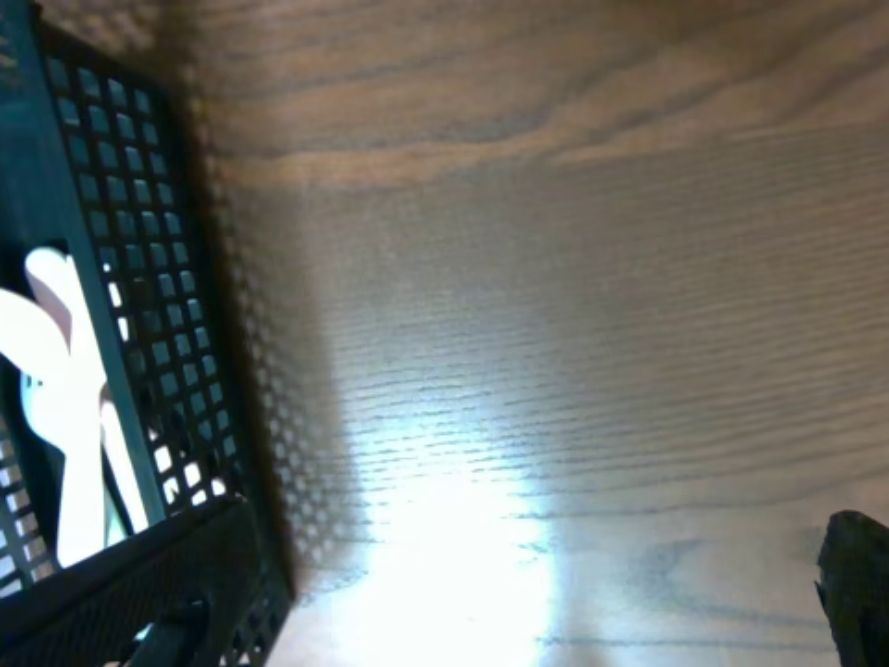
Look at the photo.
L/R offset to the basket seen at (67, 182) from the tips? 14.3 centimeters to the left
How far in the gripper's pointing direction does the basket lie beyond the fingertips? 11.2 centimeters
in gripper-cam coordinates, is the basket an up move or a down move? up
